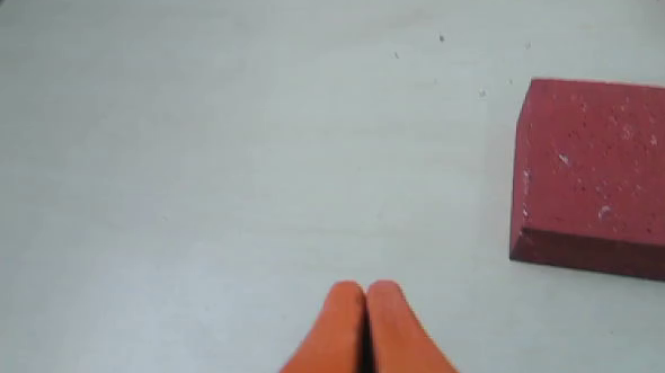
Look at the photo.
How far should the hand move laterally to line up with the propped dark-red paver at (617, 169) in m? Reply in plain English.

Lining my fingers up with the propped dark-red paver at (617, 169) takes a sideways move of 0.152 m to the right.

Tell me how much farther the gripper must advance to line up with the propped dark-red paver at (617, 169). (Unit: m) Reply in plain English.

Moving straight along its axis, the tool tip reaches the level of the propped dark-red paver at (617, 169) after 0.213 m.

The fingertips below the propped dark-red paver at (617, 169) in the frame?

Yes.

